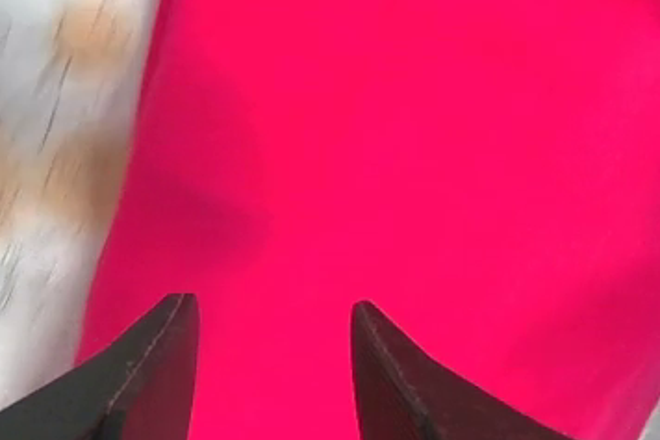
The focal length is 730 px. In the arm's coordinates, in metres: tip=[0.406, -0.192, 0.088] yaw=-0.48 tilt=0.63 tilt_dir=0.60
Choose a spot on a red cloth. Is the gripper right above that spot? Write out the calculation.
Red cloth: pixel (471, 80)
Going straight down, the gripper lands at: (203, 227)
Error right in the image ≈ 0.077 m
Error up in the image ≈ 0.038 m
Image right, in the arm's axes = (cos(yaw), sin(yaw)) = (cos(-0.48), sin(-0.48)) = (0.887, -0.462)
Image up, in the arm's axes = (-sin(yaw), cos(yaw)) = (0.462, 0.887)
Move = error right × image right + error up × image up = 0.077 × (0.887, -0.462) + 0.038 × (0.462, 0.887) = (0.086, -0.002) m
Goal = tip + move = (0.406, -0.192) + (0.086, -0.002) = (0.492, -0.194) m
Length of the move = √(0.086² + (-0.002)²) = 0.086 m
Lined up (within 0.02 m)? 0.086 ≥ 0.02, so no
